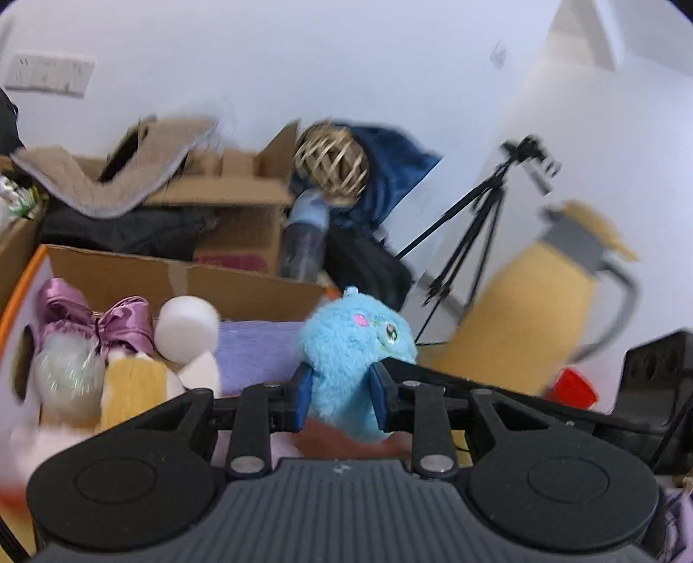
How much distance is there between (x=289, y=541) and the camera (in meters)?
0.04

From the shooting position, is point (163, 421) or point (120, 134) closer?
point (163, 421)

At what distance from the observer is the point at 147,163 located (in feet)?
1.19

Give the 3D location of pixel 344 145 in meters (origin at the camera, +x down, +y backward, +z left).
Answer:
(-0.352, -0.723, -0.002)

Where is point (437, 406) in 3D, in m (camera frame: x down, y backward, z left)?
(0.033, -0.085, -0.027)

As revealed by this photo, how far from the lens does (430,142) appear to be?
1.00 m

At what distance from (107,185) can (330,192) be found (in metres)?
0.53

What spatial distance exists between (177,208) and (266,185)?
0.14m

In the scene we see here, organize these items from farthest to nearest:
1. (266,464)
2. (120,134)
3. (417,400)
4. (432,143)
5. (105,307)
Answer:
(432,143)
(120,134)
(105,307)
(417,400)
(266,464)

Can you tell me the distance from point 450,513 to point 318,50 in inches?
36.02

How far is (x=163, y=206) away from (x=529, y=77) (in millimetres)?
1522

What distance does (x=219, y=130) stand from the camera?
631 mm

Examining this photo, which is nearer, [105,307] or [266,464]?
[266,464]

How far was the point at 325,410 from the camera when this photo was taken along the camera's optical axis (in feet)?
0.47

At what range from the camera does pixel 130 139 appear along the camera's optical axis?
1.421ft

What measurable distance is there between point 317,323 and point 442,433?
3.84 inches

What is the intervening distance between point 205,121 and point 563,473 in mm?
630

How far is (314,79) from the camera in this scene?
714 mm

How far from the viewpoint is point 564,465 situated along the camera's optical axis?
0.160ft

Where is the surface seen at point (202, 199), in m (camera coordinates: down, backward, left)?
(-0.110, -0.353, 0.172)

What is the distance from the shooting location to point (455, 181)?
1169 mm

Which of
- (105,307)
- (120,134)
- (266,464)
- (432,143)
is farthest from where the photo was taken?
(432,143)
